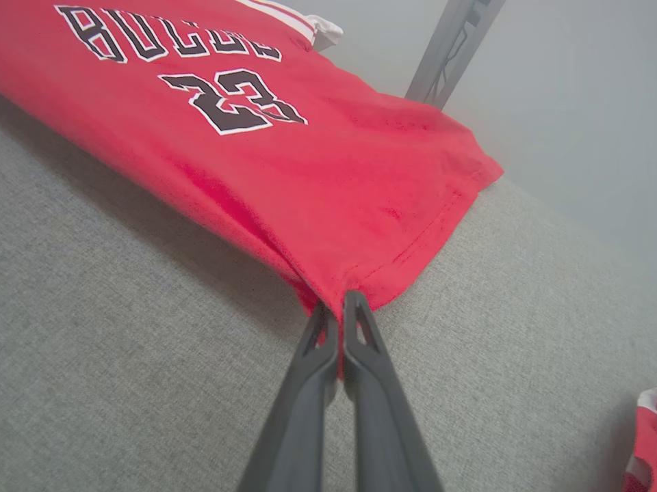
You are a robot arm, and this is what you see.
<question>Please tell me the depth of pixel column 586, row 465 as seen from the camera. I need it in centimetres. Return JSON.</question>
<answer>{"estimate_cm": 18.0}</answer>
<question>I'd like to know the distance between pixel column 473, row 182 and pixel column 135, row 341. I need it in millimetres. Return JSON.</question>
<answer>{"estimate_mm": 272}</answer>
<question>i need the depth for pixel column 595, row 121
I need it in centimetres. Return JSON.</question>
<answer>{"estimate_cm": 48.4}</answer>
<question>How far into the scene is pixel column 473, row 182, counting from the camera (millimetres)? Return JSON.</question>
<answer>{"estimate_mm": 292}</answer>
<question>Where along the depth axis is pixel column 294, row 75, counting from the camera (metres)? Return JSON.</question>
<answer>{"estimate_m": 0.288}</answer>
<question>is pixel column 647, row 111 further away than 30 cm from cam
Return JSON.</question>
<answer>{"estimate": true}</answer>
